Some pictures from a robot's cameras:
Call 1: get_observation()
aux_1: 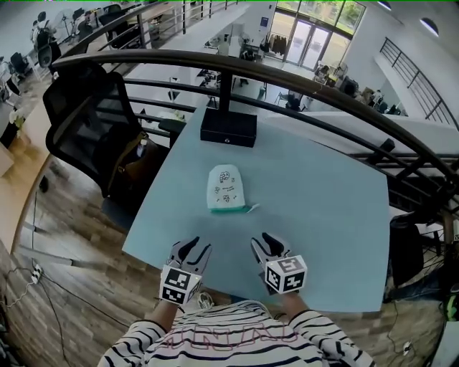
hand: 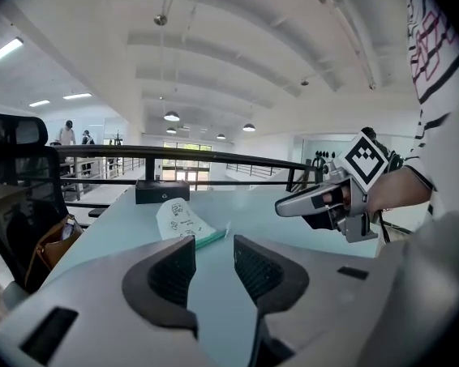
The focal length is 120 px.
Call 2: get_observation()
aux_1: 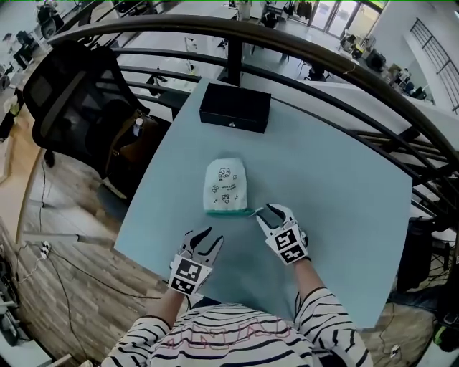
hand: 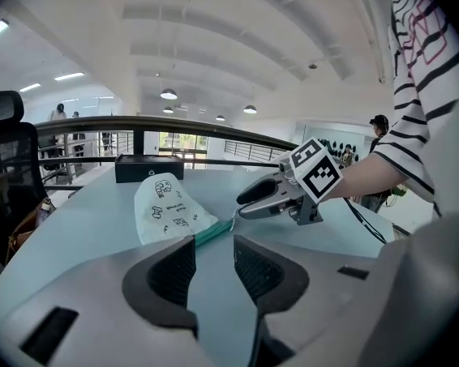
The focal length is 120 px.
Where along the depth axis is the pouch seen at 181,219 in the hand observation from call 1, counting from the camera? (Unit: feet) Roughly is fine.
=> 1
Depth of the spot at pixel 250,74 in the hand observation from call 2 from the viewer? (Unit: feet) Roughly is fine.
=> 11
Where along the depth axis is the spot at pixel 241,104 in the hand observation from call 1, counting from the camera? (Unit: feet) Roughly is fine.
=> 15
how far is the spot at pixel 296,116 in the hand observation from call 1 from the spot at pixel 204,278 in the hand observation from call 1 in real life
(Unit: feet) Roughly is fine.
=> 20
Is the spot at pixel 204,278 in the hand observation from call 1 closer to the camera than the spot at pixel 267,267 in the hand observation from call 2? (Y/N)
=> N
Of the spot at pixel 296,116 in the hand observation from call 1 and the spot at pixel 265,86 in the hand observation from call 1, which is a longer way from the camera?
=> spot at pixel 296,116 in the hand observation from call 1
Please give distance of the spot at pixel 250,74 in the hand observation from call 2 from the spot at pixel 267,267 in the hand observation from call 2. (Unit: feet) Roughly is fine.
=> 17
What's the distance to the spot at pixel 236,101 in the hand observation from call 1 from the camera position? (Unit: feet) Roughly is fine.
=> 15
